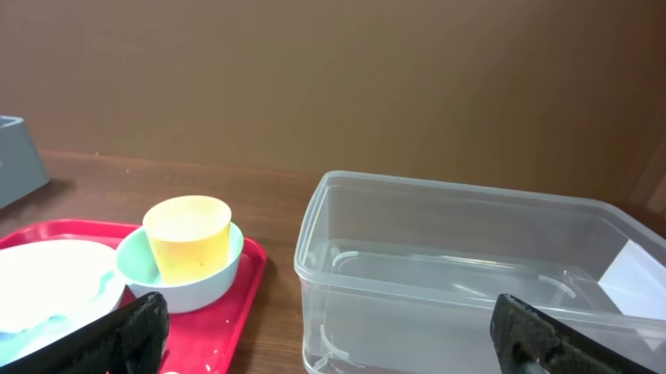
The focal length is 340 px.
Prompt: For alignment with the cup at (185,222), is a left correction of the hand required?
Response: Yes.

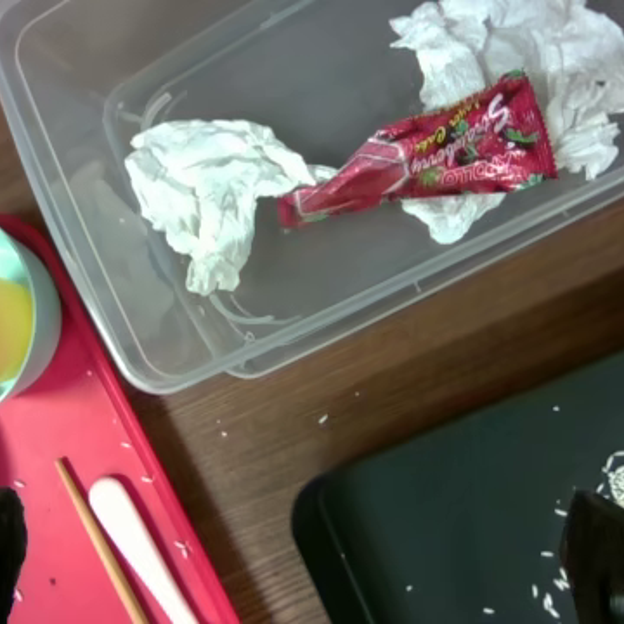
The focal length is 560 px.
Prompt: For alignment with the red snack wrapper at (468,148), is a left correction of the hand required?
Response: No.

